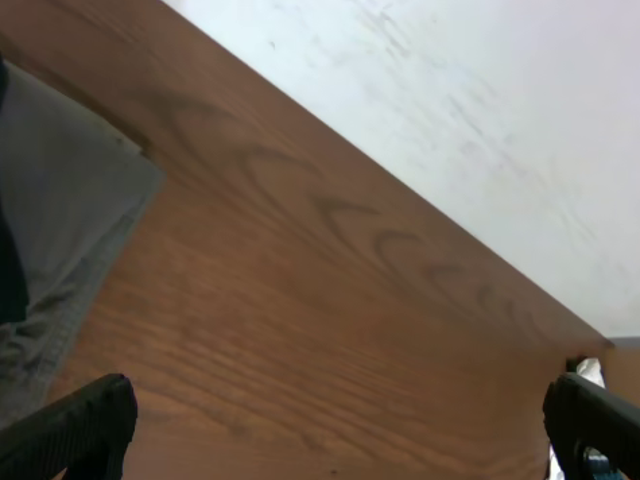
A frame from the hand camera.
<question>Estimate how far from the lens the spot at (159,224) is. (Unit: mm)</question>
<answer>375 mm.</answer>
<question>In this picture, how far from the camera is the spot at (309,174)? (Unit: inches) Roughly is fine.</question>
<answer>20 in.</answer>
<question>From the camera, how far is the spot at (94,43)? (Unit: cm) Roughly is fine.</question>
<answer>37 cm.</answer>
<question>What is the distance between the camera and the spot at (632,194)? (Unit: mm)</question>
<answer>532 mm.</answer>
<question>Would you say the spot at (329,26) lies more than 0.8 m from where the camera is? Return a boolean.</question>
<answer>False</answer>
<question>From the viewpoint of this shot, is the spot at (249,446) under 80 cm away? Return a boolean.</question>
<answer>True</answer>
